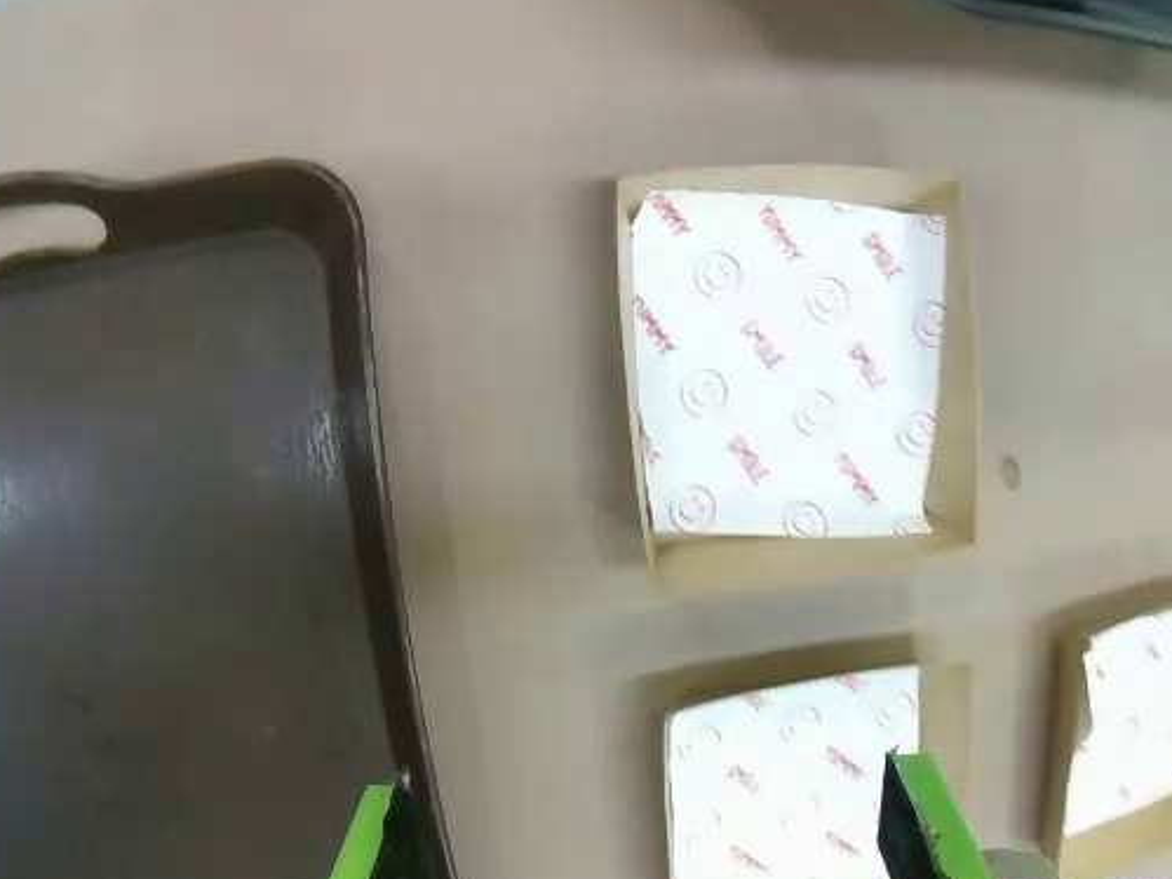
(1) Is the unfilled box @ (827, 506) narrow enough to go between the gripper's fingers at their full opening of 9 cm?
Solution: No.
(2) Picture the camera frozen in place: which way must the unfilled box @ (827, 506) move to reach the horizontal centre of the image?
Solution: Left.
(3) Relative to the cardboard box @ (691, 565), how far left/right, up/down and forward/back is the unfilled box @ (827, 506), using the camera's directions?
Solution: 5.5 cm right; 2.3 cm up; 1.2 cm forward.
